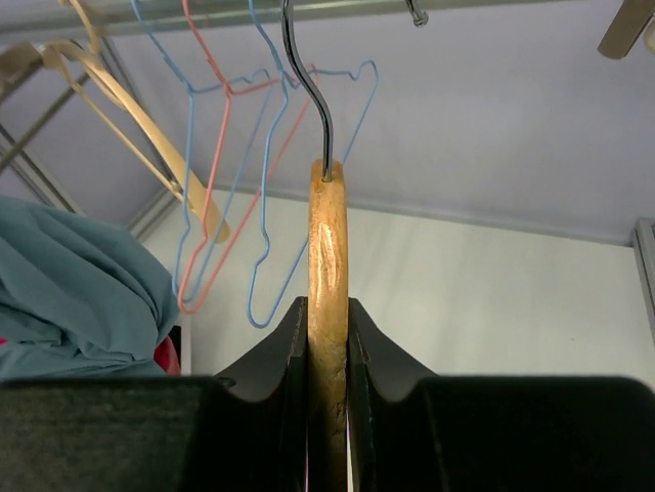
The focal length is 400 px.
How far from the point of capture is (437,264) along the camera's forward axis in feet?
2.409

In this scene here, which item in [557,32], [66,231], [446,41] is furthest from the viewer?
[446,41]

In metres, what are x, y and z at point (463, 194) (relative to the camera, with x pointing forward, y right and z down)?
(0.780, 0.256, -0.109)

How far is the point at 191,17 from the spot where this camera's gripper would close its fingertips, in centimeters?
32.3

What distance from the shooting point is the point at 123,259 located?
507 mm

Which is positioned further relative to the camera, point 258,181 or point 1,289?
point 258,181

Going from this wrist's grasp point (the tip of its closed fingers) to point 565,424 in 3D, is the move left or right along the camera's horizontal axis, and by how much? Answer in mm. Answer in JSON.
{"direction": "right", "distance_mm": 20}

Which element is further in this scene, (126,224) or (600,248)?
(126,224)

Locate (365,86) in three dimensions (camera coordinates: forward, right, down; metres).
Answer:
(0.691, 0.059, -0.283)

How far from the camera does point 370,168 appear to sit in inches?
32.27

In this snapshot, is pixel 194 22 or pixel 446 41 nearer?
pixel 194 22

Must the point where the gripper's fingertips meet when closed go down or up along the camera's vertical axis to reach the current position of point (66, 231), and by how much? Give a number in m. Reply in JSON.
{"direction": "up", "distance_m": 0.041}

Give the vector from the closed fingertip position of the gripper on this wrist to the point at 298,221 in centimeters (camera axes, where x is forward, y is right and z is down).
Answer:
(73.2, -7.1, -8.2)

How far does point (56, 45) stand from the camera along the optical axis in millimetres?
493

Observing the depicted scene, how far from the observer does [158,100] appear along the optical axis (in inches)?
35.98

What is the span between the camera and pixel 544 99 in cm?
59.7

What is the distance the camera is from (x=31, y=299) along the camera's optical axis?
0.401m

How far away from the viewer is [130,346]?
0.459 meters

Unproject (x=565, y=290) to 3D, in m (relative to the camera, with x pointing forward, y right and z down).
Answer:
(0.653, 0.384, 0.066)

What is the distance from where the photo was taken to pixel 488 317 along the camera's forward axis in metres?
0.645

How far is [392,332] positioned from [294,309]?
555mm

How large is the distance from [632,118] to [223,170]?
0.829 metres

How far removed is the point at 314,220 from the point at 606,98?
63.5cm

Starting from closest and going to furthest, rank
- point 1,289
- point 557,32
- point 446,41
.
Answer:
1. point 1,289
2. point 557,32
3. point 446,41

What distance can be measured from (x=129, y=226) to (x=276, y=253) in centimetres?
37.5

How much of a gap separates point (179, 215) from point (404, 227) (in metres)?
0.542

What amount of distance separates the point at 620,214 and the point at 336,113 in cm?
53.4
